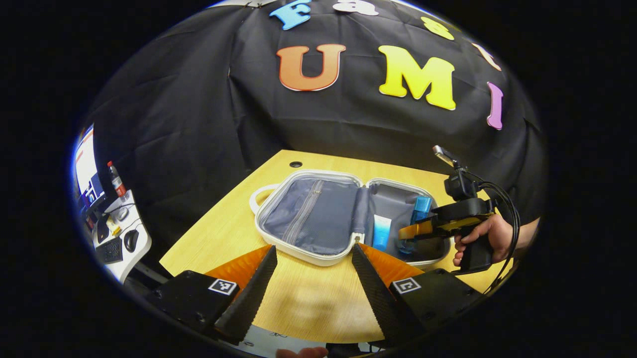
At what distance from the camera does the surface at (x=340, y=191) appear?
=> I'd estimate 40.1 centimetres.
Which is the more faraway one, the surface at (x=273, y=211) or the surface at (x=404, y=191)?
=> The surface at (x=404, y=191), I'd say.
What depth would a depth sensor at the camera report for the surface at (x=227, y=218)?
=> Close to 34.0 centimetres.
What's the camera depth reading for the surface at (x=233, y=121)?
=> It's about 63.0 centimetres away.
